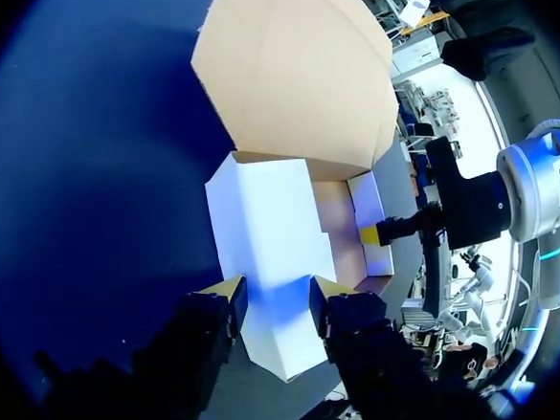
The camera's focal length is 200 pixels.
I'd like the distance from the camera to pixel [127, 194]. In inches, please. 3.8
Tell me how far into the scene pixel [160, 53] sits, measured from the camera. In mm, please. 115
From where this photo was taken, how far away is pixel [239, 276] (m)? 0.107
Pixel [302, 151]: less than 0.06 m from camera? no
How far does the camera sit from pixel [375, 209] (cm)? 22.5
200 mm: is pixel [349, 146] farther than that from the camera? no
